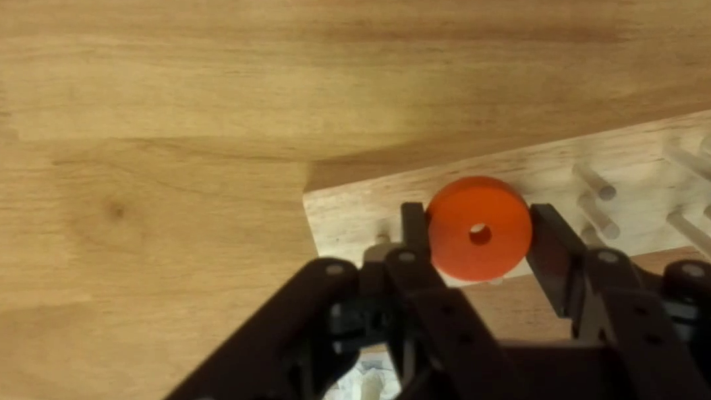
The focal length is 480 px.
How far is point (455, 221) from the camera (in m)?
0.155
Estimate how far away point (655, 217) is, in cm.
17.2
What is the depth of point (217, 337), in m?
0.223
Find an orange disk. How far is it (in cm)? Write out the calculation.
Pixel: (479, 213)
Edge pixels: (476, 177), (484, 280)
Apparent size = √((484 - 476)² + (280 - 177)²) = 103 px
Physical size ≈ 3.3 cm
Distance from the camera = focal length · physical size / apparent size = 480 · 3.3 / 103 = 15.4 cm
